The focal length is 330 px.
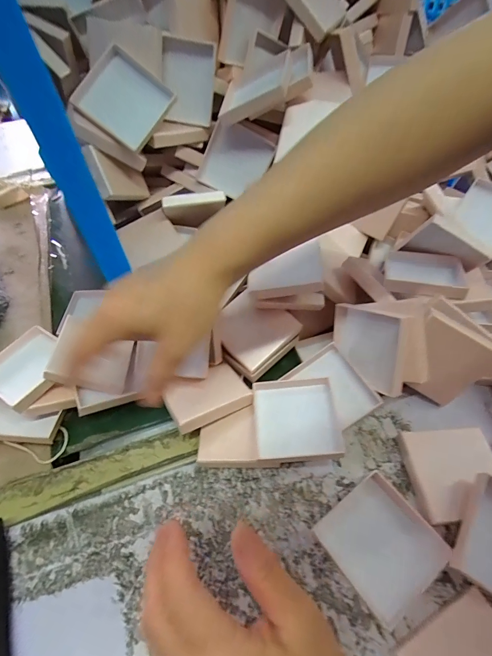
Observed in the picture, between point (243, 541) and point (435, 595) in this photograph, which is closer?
point (243, 541)

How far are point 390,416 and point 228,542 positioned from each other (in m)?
0.19

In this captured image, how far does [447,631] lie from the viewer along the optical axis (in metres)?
0.22

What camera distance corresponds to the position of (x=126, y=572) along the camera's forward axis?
0.844ft

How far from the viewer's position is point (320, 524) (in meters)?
0.27

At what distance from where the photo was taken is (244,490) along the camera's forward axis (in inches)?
11.49

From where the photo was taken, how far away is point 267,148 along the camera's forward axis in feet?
1.27

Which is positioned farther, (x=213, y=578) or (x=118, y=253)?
(x=118, y=253)

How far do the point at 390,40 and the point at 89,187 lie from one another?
20.78 inches

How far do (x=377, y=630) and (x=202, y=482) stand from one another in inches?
6.48

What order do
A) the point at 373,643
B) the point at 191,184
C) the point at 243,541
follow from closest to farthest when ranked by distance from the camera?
the point at 243,541
the point at 373,643
the point at 191,184

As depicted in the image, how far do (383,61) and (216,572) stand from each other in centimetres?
60.6

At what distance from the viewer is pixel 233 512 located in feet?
0.93

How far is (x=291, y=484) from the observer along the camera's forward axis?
0.963 ft

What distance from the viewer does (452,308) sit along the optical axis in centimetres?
30.1

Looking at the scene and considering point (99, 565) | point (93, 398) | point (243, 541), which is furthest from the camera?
point (93, 398)

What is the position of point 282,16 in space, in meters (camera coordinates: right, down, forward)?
(0.041, -0.353, 0.374)

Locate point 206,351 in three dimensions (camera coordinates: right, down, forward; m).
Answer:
(-0.041, 0.024, 0.340)

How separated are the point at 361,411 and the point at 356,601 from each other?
0.472 ft

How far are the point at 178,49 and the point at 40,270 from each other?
352mm

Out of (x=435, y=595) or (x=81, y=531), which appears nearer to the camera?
(x=435, y=595)

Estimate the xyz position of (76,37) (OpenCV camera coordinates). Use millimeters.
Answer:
(-173, -296, 336)

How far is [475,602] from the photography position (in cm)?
22.7
